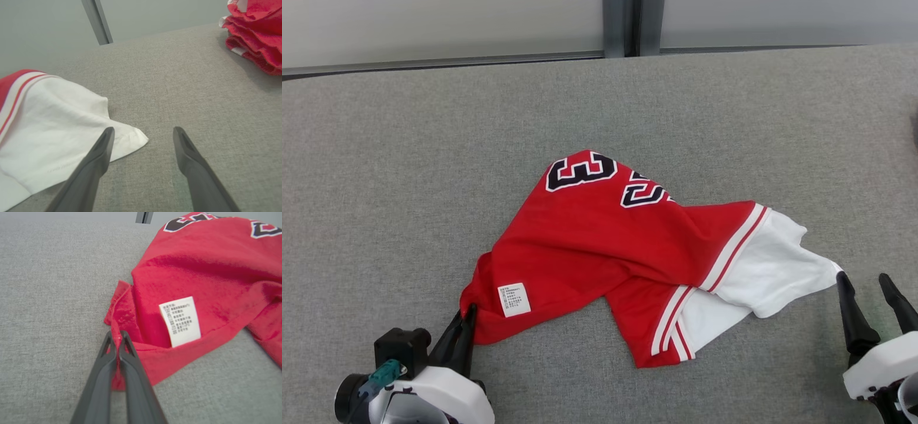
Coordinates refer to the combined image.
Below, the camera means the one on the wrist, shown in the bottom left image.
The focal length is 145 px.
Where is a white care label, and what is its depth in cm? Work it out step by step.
Pixel: (181, 321)
Edges: (175, 300), (188, 342)
Span in pixels = √((188 − 175)² + (342 − 300)²) = 44 px
Physical span ≈ 3.4 cm
Depth = focal length × physical span ÷ span in pixels = 145 × 3.4 ÷ 44 = 11.2 cm
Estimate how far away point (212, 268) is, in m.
0.132
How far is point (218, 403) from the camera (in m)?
0.107
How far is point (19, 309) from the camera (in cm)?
12.6
